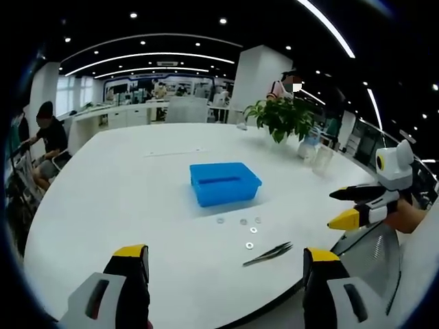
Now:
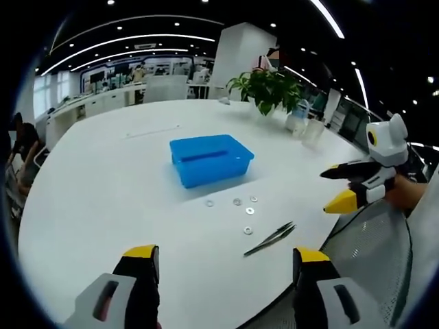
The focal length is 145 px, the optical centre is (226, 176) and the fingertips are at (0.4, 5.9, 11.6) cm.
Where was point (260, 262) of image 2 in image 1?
[257, 272]
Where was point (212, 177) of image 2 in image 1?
[224, 200]
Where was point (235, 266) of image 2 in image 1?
[235, 273]
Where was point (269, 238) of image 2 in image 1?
[267, 254]
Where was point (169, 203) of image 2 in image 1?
[185, 218]
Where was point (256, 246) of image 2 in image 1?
[255, 259]
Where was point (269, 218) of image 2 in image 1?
[270, 237]
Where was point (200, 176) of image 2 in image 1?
[214, 197]
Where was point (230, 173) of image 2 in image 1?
[240, 197]
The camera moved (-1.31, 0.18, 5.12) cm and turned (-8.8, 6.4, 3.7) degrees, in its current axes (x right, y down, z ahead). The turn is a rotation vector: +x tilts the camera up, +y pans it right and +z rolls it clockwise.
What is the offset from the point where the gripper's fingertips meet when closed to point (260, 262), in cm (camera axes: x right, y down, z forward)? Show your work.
Same point in image 1: (257, 272)
Lens distortion: too large to triangulate
Depth: about 19.2 cm
Right of the camera: about 5.2 cm
Down from the camera: about 13.2 cm
Offset = (right, down, depth) - fingertips = (5.2, 13.2, 19.2) - (0.4, 5.9, 11.6) = (4.8, 7.3, 7.6) cm
Between the fingers? no
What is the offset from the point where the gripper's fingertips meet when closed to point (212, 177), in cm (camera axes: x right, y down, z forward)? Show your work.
Same point in image 1: (224, 200)
Lens distortion: small
Corrected for the turn = (224, 200) rotated by (8.8, -6.4, -3.7) degrees = (209, 178)
Parallax in x = 209 - 212 = -3 px, too small to triangulate
Depth: about 30.4 cm
Right of the camera = (x - centre x) * depth / focal length = (212 - 226) * 30.4 / 145 = -2.9 cm
Down from the camera = (y - centre y) * depth / focal length = (177 - 176) * 30.4 / 145 = 0.2 cm
Offset = (right, down, depth) - fingertips = (-2.9, 0.2, 30.4) - (0.4, 5.9, 11.6) = (-3.3, -5.7, 18.8) cm
Between the fingers? no
